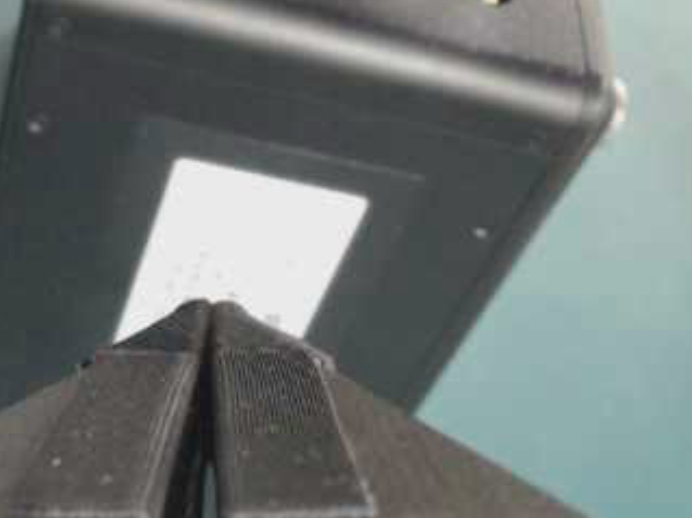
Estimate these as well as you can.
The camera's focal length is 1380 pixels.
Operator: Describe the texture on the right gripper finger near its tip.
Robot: It has a patch of fine, closely spaced ridges.
Operator: What depth would a depth sensor at the camera report for the PC box seen at (313, 35)? Answer in a sentence.
Robot: The PC box seen at (313, 35) appears at a camera distance of 10.4 in.
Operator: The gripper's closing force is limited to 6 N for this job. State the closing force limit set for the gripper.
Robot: The closing force limit is 6 N.
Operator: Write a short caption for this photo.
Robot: Gripper over a dark case with a white label
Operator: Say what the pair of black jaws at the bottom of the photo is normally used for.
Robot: They are normally used for gripping and holding objects.
